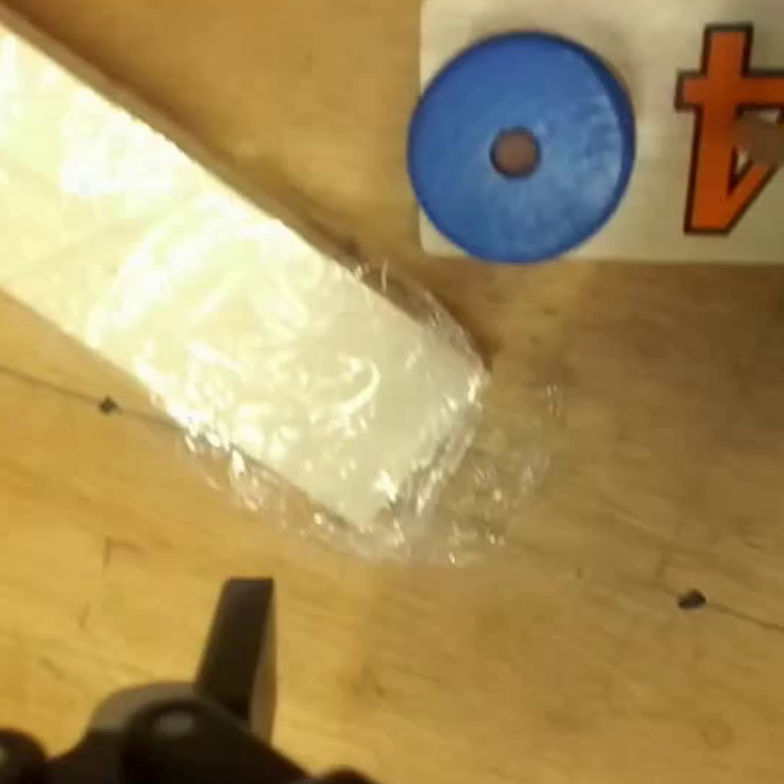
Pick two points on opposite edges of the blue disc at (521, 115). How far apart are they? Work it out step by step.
True size ≈ 3.8 cm
Opposite edges: (521, 32), (521, 263)
Size in pixels = 263 − 32 = 231 px
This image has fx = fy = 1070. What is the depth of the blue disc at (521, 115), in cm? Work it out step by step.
Distance = focal length × true size ÷ size in pixels = 1070 × 3.8 ÷ 231 = 17.6 cm
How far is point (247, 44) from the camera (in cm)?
23.9
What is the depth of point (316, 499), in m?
0.258
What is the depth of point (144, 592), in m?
0.301
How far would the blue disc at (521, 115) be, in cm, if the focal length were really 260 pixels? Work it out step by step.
Distance = focal length × true size ÷ size in pixels = 260 × 3.8 ÷ 231 = 4.3 cm
